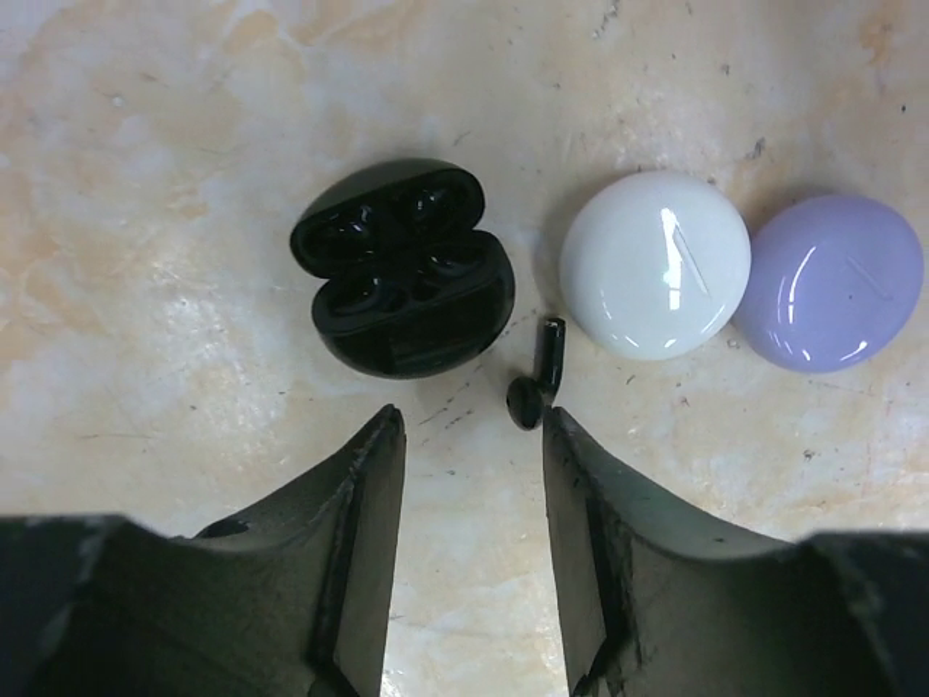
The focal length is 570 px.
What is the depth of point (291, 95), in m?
0.139
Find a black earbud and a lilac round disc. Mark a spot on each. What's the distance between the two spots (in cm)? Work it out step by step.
Black earbud: pixel (536, 381), depth ≈ 16.6 cm
Lilac round disc: pixel (831, 283), depth ≈ 14.6 cm
Gap in the image plane ≈ 7.9 cm
Depth gap = 16.6 - 14.6 = 2.0 cm
Distance = √(gap in the image plane² + depth gap²) = √(7.9² + 2.0²) = 8.1 cm
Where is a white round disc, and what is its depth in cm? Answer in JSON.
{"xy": [656, 265], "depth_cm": 13.9}
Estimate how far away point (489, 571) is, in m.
0.191
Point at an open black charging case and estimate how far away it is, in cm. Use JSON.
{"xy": [402, 267], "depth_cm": 13.5}
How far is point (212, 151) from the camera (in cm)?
14.2
